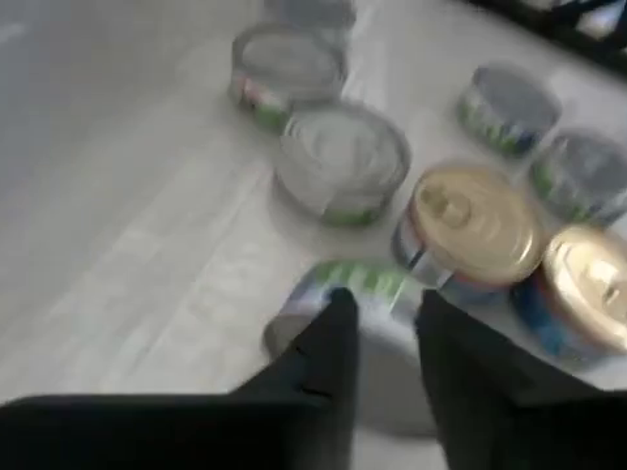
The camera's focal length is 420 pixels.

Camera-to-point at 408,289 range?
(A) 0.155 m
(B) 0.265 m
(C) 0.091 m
A
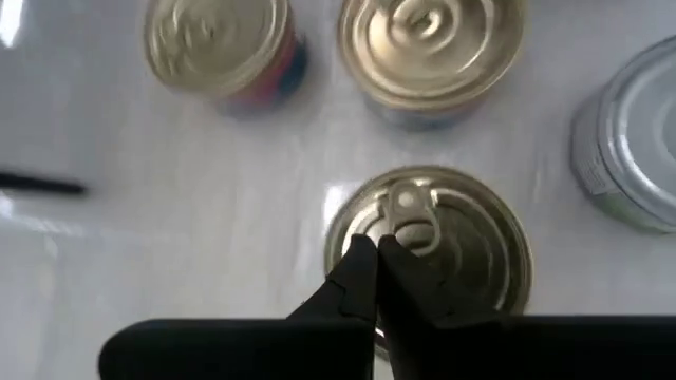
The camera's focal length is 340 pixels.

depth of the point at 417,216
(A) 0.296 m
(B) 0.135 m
B
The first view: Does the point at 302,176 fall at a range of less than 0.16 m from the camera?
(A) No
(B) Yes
A
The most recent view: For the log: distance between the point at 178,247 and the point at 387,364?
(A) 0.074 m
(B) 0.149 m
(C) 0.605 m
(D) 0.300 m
B
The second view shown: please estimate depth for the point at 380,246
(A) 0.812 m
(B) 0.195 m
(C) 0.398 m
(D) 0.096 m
D
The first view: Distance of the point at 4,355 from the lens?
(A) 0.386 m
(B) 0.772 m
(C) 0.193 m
C
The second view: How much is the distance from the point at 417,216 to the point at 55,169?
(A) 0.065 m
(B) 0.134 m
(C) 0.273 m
C
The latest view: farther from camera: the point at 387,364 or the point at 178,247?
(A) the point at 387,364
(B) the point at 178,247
B
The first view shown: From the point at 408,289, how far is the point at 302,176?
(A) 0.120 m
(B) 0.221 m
A
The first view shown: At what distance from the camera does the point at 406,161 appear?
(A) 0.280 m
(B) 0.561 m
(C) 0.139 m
A
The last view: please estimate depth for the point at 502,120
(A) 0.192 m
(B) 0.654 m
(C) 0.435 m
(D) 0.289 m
A
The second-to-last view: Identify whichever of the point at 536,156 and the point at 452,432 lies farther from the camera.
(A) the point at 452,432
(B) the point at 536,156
B
